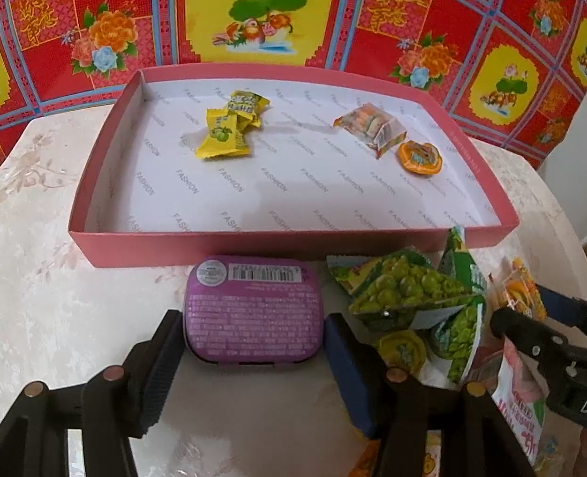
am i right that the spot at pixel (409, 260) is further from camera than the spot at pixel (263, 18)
No.
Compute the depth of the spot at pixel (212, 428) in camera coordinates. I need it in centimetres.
9.5
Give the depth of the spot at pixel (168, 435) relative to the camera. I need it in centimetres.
8.9
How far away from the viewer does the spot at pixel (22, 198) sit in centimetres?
13.0
